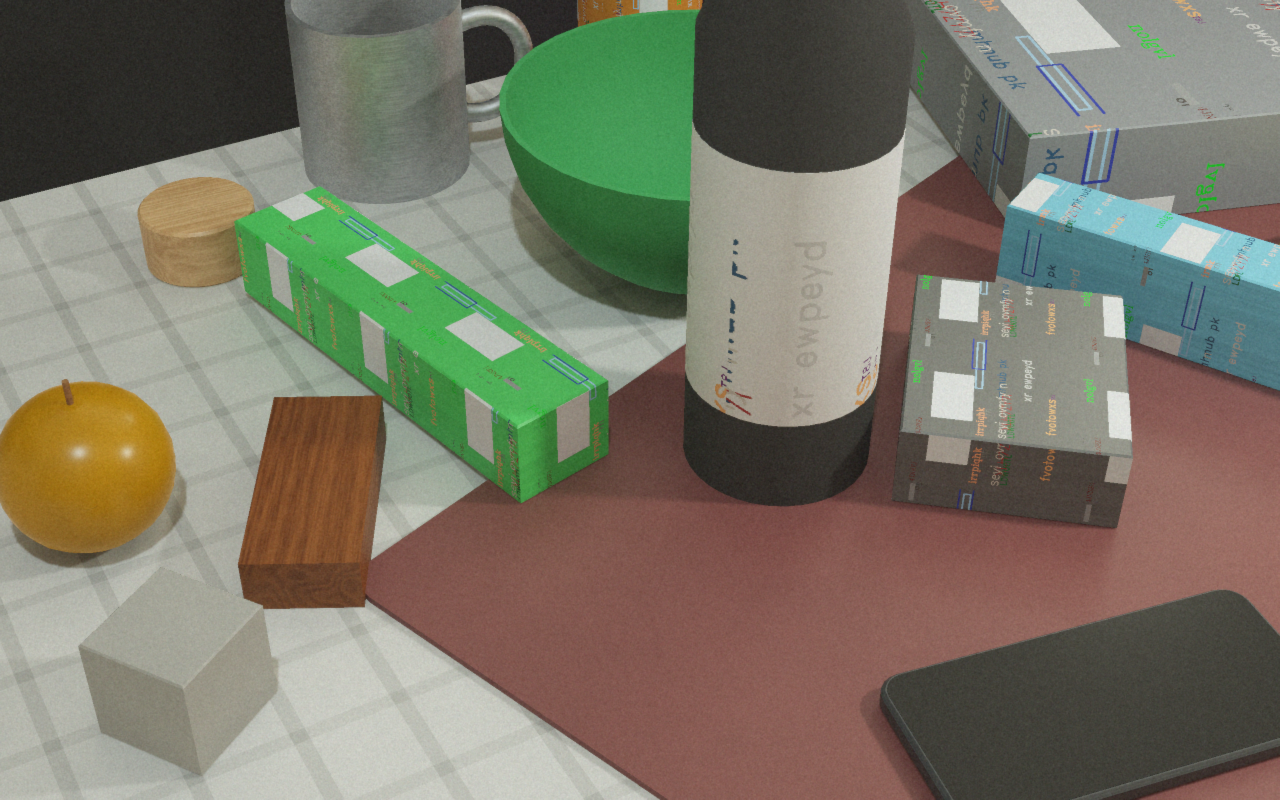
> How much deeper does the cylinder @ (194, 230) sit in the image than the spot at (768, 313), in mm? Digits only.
163
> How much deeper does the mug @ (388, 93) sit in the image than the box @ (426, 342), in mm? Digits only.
129
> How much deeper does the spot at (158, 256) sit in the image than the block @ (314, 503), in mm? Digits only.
148
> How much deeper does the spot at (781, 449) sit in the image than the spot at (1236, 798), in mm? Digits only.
97
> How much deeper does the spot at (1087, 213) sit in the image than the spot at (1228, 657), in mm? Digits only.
158
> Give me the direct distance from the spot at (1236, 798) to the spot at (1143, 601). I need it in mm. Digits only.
93
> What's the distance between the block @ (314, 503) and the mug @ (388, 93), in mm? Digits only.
257
